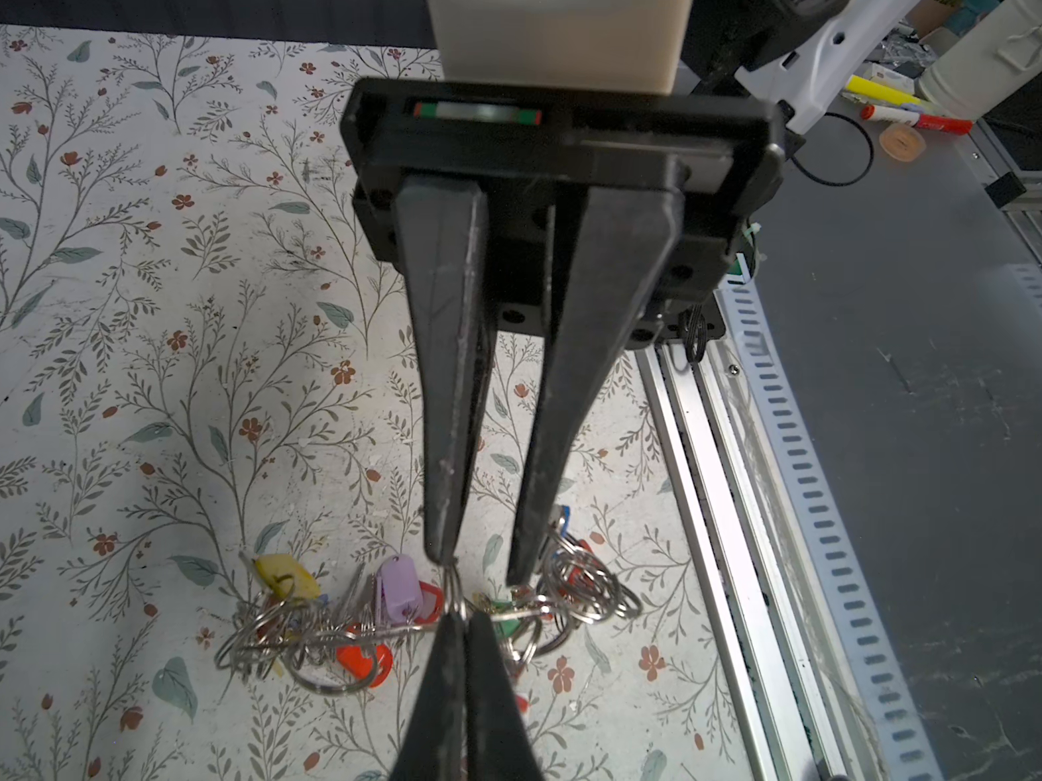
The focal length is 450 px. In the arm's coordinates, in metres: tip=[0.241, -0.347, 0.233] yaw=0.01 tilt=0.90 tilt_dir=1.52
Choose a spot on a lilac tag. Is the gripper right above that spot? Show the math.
Lilac tag: at (398, 575)
Spot straight below the gripper: (430, 616)
Error right in the picture: about -0.023 m
Error up in the picture: about 0.023 m
Picture right, in the arm's axes = (cos(yaw), sin(yaw)) = (cos(0.01), sin(0.01)) = (1.000, 0.010)
Picture up, in the arm's axes = (-sin(yaw), cos(yaw)) = (-0.010, 1.000)
Move = error right * picture right + error up * picture up = -0.023 * (1.000, 0.010) + 0.023 * (-0.010, 1.000) = (-0.023, 0.023) m
New position = tip + move = (0.241, -0.347) + (-0.023, 0.023) = (0.218, -0.324) m
Distance to move = sqrt((-0.023)^2 + 0.023^2) = 0.033 m
Lined up (within 0.02 m)? 0.033 >= 0.02, so no
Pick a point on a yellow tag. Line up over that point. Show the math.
Yellow tag: at (283, 575)
Spot straight below the gripper: (430, 616)
Error right in the picture: about -0.096 m
Error up in the picture: about 0.023 m
Picture right, in the arm's axes = (cos(yaw), sin(yaw)) = (cos(0.01), sin(0.01)) = (1.000, 0.010)
Picture up, in the arm's axes = (-sin(yaw), cos(yaw)) = (-0.010, 1.000)
Move = error right * picture right + error up * picture up = -0.096 * (1.000, 0.010) + 0.023 * (-0.010, 1.000) = (-0.096, 0.022) m
New position = tip + move = (0.241, -0.347) + (-0.096, 0.022) = (0.145, -0.325) m
Distance to move = sqrt((-0.096)^2 + 0.022^2) = 0.098 m
Lined up already (within 0.02 m)? 0.098 >= 0.02, so no
